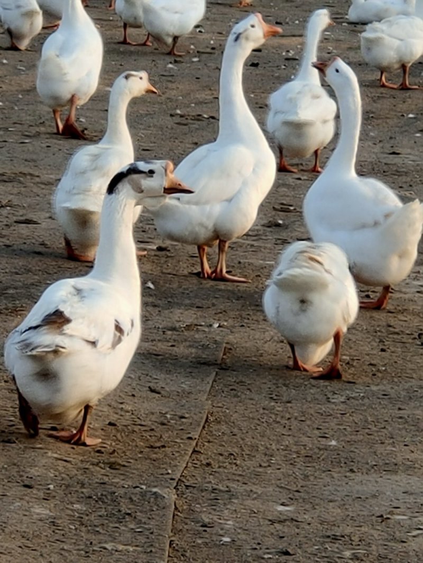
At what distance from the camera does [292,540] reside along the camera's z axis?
16.5ft

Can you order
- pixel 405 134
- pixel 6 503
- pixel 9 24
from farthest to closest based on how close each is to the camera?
pixel 9 24 > pixel 405 134 > pixel 6 503

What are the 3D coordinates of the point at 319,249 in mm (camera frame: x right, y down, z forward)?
(560, -169, 7035)

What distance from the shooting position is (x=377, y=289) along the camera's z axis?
29.0 ft

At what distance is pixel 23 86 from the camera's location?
49.4ft

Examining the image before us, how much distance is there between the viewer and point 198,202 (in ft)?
27.6

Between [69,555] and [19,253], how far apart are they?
4.57m

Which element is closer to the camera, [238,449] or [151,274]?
[238,449]

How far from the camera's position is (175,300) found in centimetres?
827

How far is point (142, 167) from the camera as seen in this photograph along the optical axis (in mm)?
6211

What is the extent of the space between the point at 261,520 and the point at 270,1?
1741cm

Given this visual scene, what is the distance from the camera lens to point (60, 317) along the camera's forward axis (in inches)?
214

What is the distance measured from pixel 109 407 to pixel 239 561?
1.72 m

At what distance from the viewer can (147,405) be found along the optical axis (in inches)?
255

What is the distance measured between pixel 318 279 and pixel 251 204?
6.37 ft

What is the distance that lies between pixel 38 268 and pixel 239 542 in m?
4.09

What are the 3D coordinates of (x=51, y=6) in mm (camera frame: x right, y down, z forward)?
(-2127, -3668, 17984)

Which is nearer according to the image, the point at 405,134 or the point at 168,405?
the point at 168,405

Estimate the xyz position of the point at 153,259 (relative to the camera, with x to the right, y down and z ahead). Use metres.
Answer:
(-0.39, -0.15, 9.18)

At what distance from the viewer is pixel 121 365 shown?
5.76 metres

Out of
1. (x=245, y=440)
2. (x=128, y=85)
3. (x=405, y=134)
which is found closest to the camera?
(x=245, y=440)

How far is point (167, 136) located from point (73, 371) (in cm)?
777

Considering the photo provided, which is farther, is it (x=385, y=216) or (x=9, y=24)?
(x=9, y=24)
